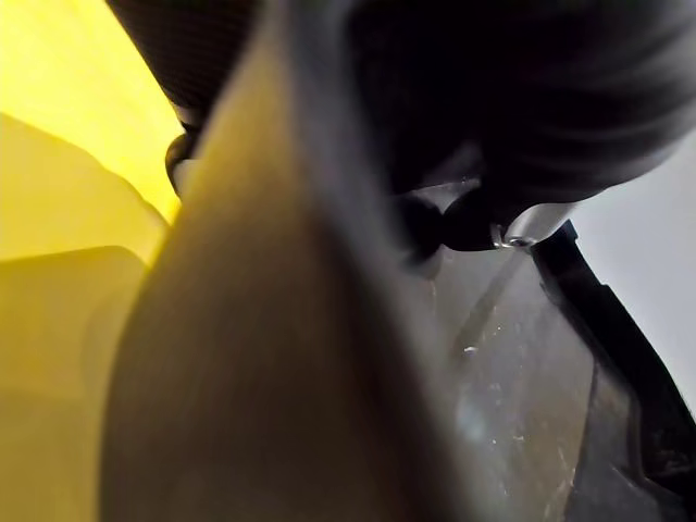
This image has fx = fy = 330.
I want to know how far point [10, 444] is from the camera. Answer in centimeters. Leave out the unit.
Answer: 9.9
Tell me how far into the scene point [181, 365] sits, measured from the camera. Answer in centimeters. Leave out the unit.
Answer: 11.5
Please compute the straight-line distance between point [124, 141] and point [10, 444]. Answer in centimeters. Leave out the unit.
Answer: 11.5
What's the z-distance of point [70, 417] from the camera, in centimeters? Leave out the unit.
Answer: 9.8
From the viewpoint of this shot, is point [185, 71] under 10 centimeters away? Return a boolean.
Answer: true
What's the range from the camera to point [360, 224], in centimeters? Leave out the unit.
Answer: 11.8
